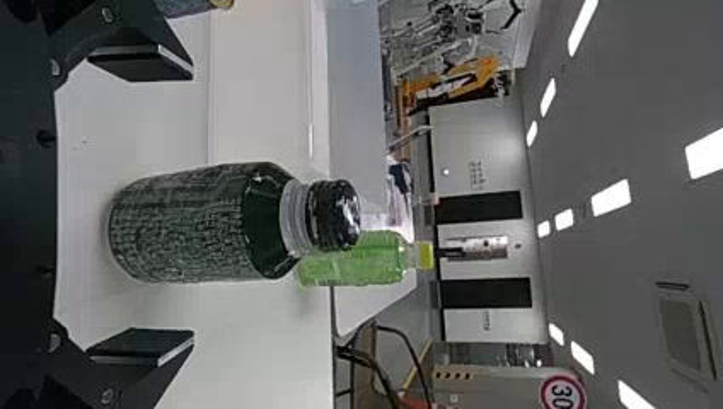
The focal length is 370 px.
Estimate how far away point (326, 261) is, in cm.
40.0
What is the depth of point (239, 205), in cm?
17.8
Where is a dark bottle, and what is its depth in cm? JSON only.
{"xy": [219, 224], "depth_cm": 17.8}
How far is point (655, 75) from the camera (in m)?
3.18
